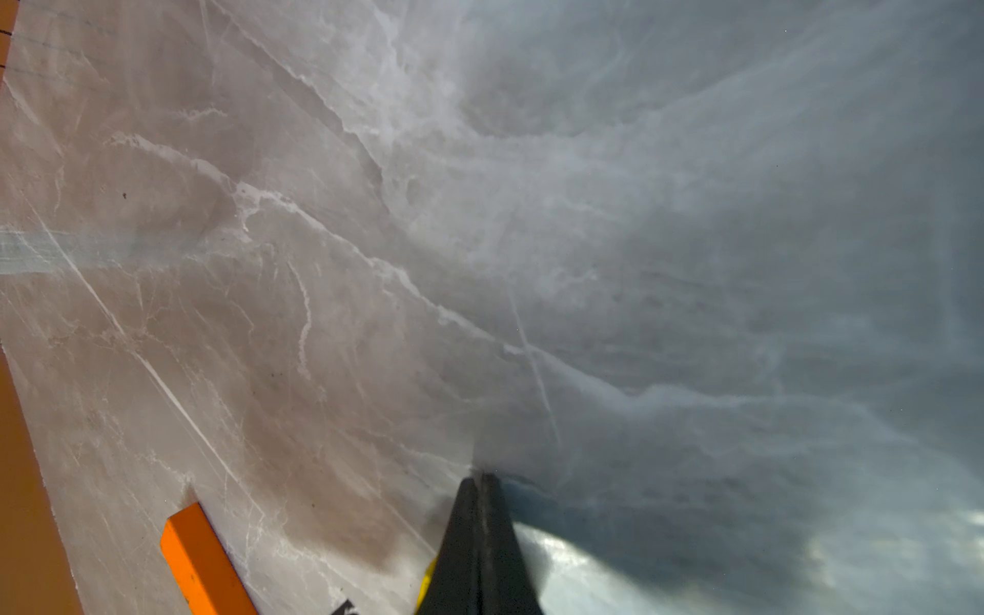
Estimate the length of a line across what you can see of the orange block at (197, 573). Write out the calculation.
True size ≈ 2.9 cm
Edge pixels: (178, 584), (227, 557)
Apparent size = √((227 − 178)² + (584 − 557)²) = 56 px
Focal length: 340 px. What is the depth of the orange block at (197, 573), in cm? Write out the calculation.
Depth = focal length × true size / apparent size = 340 × 2.9 / 56 = 17.6 cm
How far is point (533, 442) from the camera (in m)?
0.089
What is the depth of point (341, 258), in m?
0.113
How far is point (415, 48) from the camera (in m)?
0.089
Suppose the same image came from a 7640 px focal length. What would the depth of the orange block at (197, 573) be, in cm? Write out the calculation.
Depth = focal length × true size / apparent size = 7640 × 2.9 / 56 = 395.6 cm
